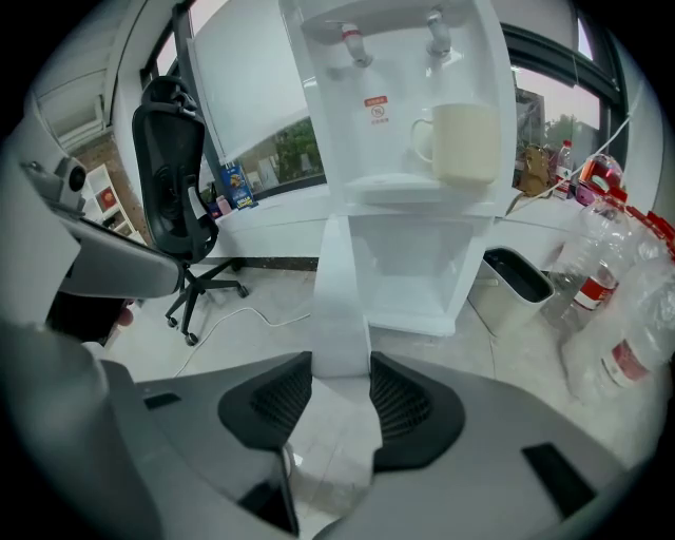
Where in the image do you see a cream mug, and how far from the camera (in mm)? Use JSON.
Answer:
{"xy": [460, 142], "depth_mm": 115}

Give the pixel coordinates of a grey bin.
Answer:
(516, 280)

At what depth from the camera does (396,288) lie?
535mm

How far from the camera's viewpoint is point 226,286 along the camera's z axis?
2.624 feet

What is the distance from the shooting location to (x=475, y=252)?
0.267m

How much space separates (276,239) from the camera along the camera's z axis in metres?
0.803

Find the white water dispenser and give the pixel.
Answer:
(412, 127)

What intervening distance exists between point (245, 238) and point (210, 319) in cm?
52.6

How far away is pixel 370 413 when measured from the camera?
1.084 ft

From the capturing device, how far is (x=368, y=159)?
0.230 meters

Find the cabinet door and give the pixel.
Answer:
[341, 295]

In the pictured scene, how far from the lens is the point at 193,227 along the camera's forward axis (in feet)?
1.861

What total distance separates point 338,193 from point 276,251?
0.697 meters

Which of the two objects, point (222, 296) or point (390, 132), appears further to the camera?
point (222, 296)

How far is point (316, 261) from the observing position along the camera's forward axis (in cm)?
80.6

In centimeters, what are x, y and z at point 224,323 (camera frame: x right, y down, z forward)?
(-61.0, 27.2, 71.2)

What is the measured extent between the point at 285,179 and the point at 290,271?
637 millimetres

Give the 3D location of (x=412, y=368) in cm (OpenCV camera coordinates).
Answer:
(4.0, 5.3, 7.4)

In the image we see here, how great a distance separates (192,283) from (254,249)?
1.488 feet

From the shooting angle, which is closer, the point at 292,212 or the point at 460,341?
the point at 460,341

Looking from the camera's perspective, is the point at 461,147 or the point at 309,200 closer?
the point at 461,147
